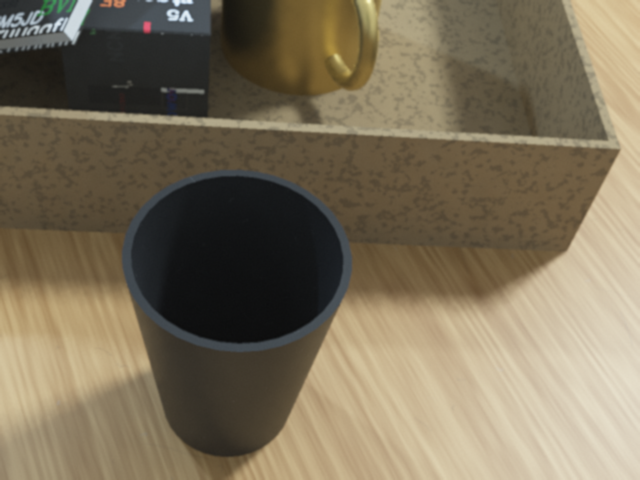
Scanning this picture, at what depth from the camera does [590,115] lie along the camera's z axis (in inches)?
17.04

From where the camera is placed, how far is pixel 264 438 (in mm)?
369

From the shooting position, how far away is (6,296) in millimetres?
411

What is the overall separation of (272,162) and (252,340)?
79 mm

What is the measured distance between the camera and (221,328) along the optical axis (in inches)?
15.59

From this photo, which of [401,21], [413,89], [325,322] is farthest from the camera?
[401,21]

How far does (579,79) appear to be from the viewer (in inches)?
17.63

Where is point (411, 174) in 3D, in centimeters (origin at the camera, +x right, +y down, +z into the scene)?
(4.2, -3.0, 41.6)

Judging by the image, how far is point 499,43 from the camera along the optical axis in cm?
56.3

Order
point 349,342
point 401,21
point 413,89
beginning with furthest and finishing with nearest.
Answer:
point 401,21, point 413,89, point 349,342

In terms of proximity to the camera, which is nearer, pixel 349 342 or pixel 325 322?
pixel 325 322

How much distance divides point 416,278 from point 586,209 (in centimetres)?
8.8

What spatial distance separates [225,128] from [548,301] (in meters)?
0.179

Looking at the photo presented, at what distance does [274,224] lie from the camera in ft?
1.149

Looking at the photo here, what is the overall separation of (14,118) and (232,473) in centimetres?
17.2

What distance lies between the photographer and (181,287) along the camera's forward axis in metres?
0.365

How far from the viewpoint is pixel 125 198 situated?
42.1cm

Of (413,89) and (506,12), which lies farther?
(506,12)

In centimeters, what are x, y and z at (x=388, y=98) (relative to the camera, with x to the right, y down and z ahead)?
(3.9, -8.1, 51.9)

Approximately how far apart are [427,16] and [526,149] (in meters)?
0.195

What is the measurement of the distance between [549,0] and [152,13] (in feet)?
0.710

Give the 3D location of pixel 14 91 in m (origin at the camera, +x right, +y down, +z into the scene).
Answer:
(-0.164, -0.079, 0.488)

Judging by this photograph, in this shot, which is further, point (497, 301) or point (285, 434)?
point (497, 301)
